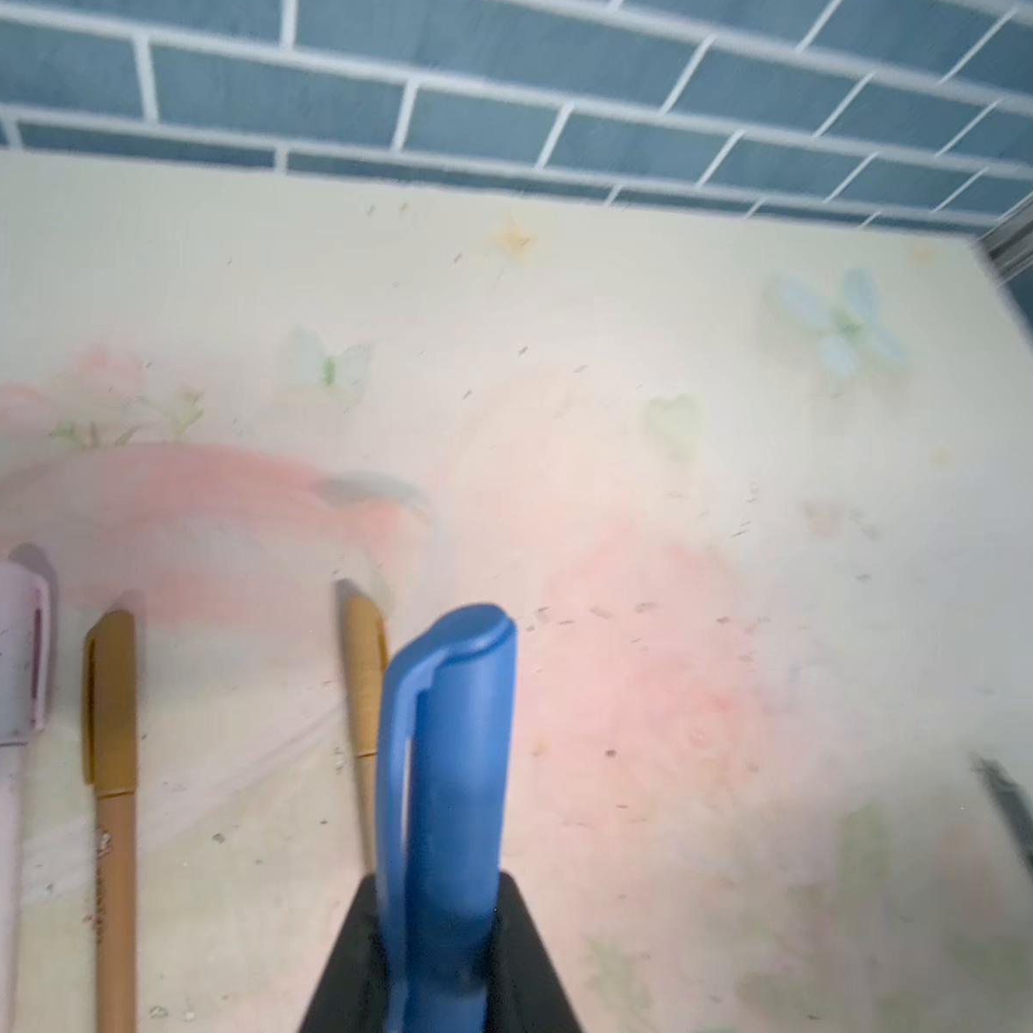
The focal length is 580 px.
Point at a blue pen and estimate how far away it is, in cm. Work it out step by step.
Location: (446, 704)
Edges: (375, 813), (502, 824)
Span in the image = √((502 - 375)² + (824 - 813)²) = 127 px
Physical span ≈ 1.7 cm
Depth = focal length · physical span / span in the image = 580 · 1.7 / 127 = 7.8 cm
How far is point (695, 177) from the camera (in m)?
0.388
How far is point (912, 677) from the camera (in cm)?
31.9
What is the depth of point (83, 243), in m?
0.268
